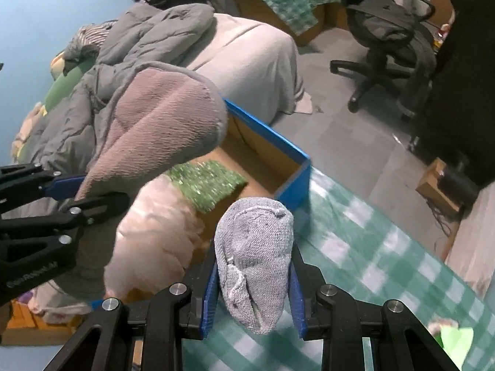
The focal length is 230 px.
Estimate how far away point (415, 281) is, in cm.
23.0
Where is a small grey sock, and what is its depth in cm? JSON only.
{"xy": [255, 258], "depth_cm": 9.1}
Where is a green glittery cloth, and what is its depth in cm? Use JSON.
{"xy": [207, 181], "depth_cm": 29.5}
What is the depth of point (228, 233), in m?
0.101
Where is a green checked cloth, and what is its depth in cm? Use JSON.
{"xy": [372, 265], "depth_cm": 25.5}
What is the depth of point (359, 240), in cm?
27.0
